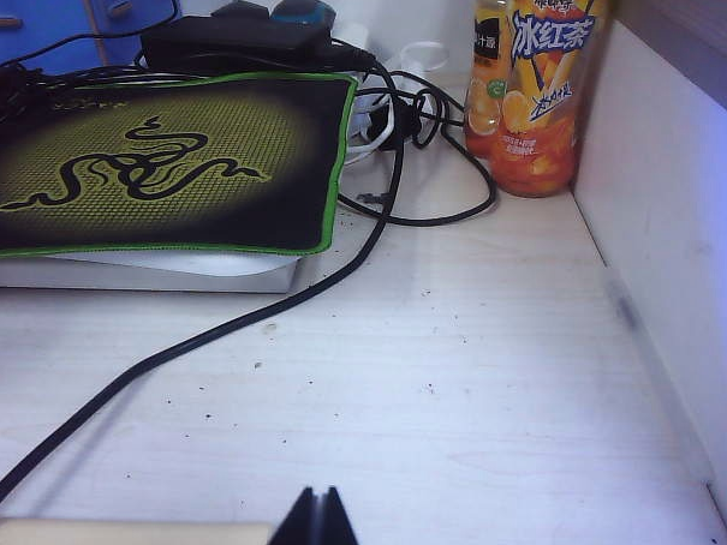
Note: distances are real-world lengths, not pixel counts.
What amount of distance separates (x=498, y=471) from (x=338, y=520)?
7.09 inches

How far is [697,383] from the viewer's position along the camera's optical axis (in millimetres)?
254

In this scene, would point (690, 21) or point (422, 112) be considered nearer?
point (690, 21)

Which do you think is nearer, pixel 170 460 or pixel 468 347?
pixel 170 460

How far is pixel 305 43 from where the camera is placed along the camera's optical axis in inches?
18.35

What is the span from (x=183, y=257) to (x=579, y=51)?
0.290 meters

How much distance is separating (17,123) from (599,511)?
462 millimetres

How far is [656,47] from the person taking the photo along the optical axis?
302 millimetres

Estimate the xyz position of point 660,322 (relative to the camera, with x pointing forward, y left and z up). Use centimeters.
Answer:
(29.2, -15.9, -2.7)

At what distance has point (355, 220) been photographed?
41.9 cm

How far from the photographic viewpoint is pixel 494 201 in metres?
0.433

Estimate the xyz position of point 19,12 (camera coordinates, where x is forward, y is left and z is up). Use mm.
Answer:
(475, 297, 225)

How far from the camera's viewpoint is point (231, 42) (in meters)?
0.467

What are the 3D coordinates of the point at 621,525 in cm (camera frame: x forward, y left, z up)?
(22.4, -10.6, -10.4)

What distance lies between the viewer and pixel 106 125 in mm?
410

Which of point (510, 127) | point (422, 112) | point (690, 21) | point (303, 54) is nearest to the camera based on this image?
point (690, 21)

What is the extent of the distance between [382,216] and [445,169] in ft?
0.330

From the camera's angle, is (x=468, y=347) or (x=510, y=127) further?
(x=510, y=127)

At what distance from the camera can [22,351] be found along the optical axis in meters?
0.313

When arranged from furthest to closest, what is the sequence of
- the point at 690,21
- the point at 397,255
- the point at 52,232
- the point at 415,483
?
1. the point at 397,255
2. the point at 52,232
3. the point at 690,21
4. the point at 415,483

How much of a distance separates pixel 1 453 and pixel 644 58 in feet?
1.309

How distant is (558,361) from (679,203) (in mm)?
101

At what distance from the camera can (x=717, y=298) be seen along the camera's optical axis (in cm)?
23.9
